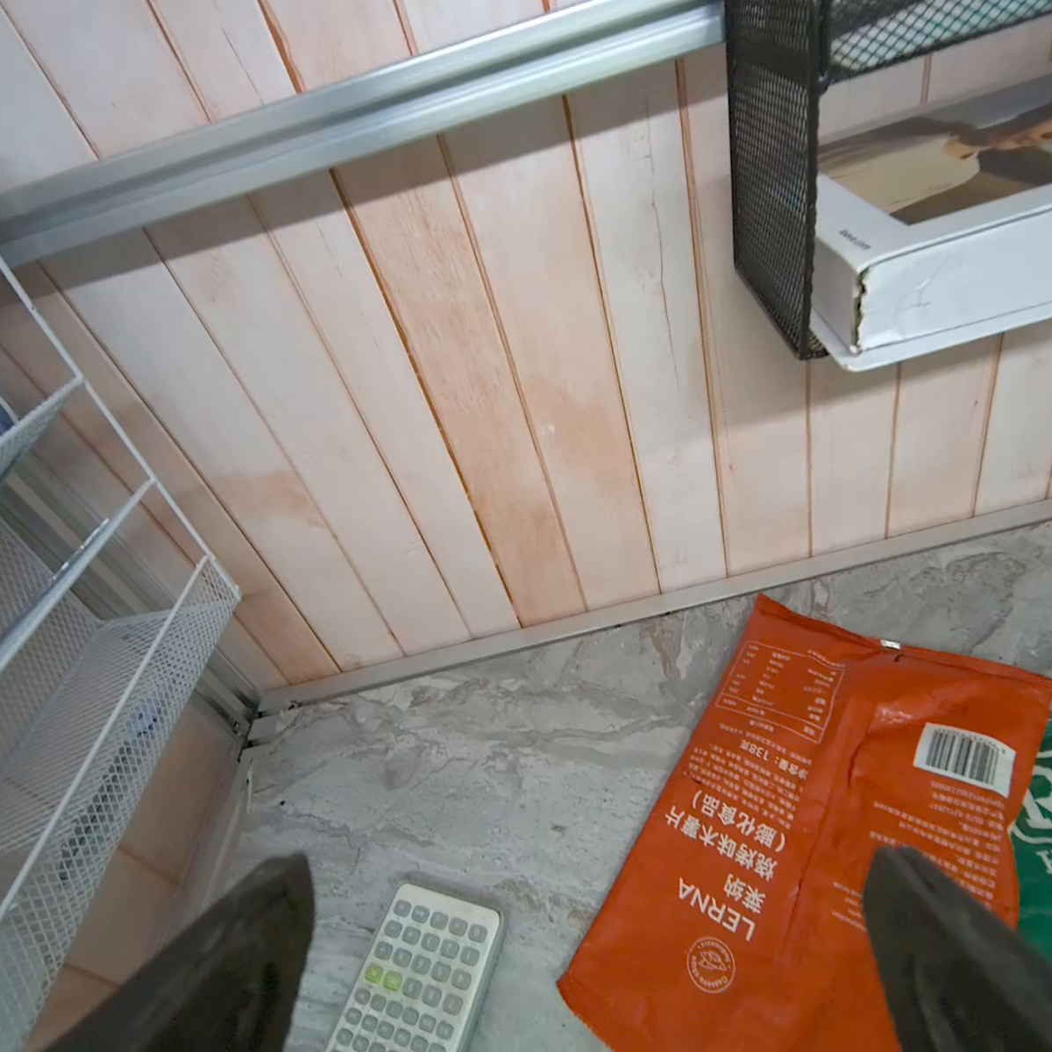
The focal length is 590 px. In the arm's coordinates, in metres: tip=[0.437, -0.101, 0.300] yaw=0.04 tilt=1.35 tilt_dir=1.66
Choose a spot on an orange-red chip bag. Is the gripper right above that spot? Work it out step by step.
Orange-red chip bag: pixel (858, 742)
Going straight down, the gripper lands: below the picture
Offset right in the picture ≈ 0.110 m
Offset up in the picture ≈ 0.161 m
Picture right, in the arm's axes = (cos(yaw), sin(yaw)) = (cos(0.04), sin(0.04)) = (0.999, 0.040)
Picture up, in the arm's axes = (-sin(yaw), cos(yaw)) = (-0.040, 0.999)
Move = offset right × picture right + offset up × picture up = 0.110 × (0.999, 0.040) + 0.161 × (-0.040, 0.999) = (0.103, 0.165) m
Target = tip + move = (0.437, -0.101) + (0.103, 0.165) = (0.540, 0.064) m
Distance to move = √(0.103² + 0.165²) = 0.195 m
Lined up (within 0.02 m)? 0.195 ≥ 0.02, so no
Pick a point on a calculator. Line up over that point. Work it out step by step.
Calculator: pixel (414, 1002)
Going straight down, the gripper lands: below the picture
Offset right in the picture ≈ -0.164 m
Offset up in the picture ≈ 0.055 m
Picture right, in the arm's axes = (cos(yaw), sin(yaw)) = (cos(0.04), sin(0.04)) = (0.999, 0.040)
Picture up, in the arm's axes = (-sin(yaw), cos(yaw)) = (-0.040, 0.999)
Move = offset right × picture right + offset up × picture up = -0.164 × (0.999, 0.040) + 0.055 × (-0.040, 0.999) = (-0.166, 0.048) m
Target = tip + move = (0.437, -0.101) + (-0.166, 0.048) = (0.271, -0.053) m
Distance to move = √((-0.166)² + 0.048²) = 0.173 m
Lined up to begin with (within 0.02 m)? 0.173 ≥ 0.02, so no
